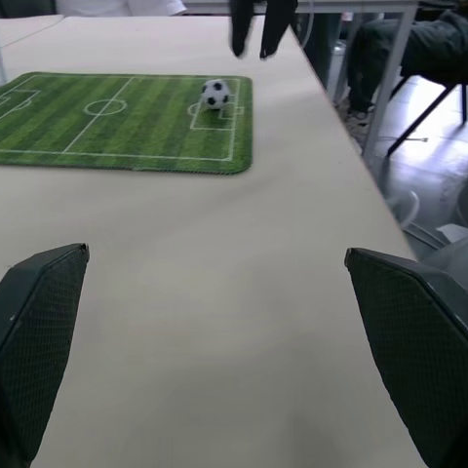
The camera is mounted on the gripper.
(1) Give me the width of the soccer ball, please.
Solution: About 2.0 cm.
